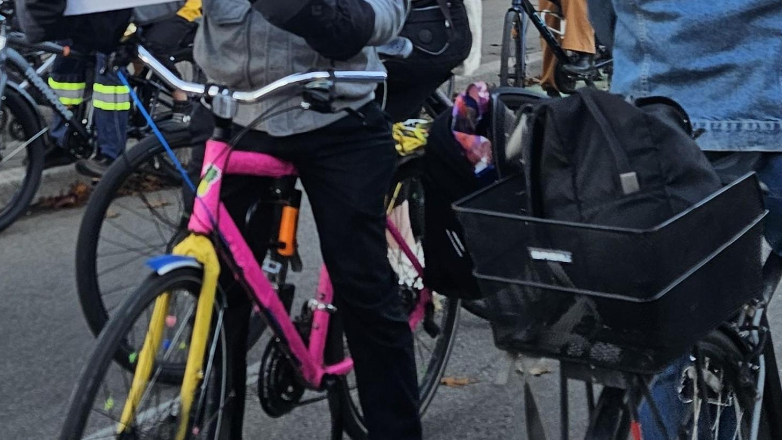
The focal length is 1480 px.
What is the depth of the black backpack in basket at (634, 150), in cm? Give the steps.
Opposite edges: (525, 175), (718, 175)
Physical span ≈ 30.8 cm
Apparent span = 718 - 525 = 193 px
Depth = focal length · physical span / apparent span = 1480 · 30.8 / 193 = 236.2 cm
